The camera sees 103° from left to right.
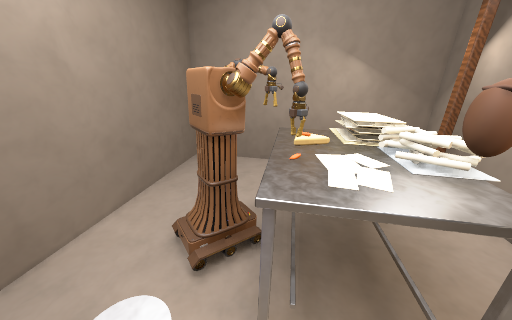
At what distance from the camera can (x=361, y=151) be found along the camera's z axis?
1254mm

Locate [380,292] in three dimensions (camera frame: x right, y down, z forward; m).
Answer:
(0.731, 0.778, 1.208)

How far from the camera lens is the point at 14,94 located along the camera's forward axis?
113.9 centimetres

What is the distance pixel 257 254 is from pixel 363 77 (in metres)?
2.565

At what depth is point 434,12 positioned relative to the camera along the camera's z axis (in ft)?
7.744

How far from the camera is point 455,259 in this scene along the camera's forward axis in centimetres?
146.1

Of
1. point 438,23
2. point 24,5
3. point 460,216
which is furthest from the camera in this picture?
point 438,23

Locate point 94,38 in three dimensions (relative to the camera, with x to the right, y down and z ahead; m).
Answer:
(-1.223, -0.920, 1.558)

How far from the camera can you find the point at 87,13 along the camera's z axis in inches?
58.68

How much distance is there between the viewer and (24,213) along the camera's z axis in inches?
48.39

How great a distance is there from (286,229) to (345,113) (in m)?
1.071

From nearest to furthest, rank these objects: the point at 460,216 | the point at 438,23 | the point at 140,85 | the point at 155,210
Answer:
the point at 460,216
the point at 155,210
the point at 140,85
the point at 438,23

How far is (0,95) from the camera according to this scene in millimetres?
1085

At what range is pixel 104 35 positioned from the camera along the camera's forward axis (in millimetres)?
1636

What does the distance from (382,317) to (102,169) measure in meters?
2.182

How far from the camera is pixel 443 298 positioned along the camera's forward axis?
1185 mm

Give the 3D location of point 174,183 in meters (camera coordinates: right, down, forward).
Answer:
(-0.961, 0.277, 2.427)

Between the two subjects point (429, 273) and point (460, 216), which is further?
point (429, 273)

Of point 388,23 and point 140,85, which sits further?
point 388,23

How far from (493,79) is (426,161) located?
1.842m

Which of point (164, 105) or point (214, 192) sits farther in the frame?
point (164, 105)

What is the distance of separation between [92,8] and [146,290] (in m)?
1.987

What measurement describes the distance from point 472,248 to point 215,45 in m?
3.439
